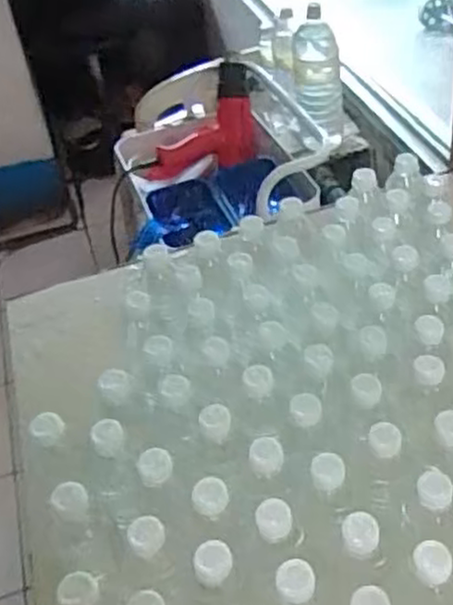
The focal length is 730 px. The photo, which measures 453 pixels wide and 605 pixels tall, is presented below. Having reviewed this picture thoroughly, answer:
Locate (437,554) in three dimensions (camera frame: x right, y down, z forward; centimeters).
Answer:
(15.3, 18.0, 52.9)

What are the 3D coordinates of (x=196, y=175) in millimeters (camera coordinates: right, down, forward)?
(-55, -246, 1404)

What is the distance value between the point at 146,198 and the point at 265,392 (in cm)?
76.4

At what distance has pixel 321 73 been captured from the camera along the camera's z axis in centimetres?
131.2

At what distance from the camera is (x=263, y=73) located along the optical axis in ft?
4.662

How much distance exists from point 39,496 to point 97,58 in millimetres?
2257

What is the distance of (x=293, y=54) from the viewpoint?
4.437ft

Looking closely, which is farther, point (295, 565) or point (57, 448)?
point (57, 448)

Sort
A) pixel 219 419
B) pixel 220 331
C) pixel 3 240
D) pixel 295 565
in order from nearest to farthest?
pixel 295 565, pixel 219 419, pixel 220 331, pixel 3 240

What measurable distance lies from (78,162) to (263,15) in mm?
1041

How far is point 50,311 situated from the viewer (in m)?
1.038

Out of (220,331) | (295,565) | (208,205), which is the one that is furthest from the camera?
(208,205)

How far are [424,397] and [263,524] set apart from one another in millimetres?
223

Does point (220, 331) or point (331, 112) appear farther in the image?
point (331, 112)

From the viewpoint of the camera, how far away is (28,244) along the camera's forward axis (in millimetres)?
2525

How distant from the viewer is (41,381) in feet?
3.088

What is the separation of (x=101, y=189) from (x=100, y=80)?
0.437 m

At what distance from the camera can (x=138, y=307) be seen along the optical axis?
769 mm

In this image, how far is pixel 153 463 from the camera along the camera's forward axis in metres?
0.623

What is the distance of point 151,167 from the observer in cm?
138.9

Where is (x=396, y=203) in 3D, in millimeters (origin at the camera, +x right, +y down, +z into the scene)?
(200, -117, 842)

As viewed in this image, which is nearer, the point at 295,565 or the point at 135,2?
the point at 295,565

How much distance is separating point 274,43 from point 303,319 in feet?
2.829
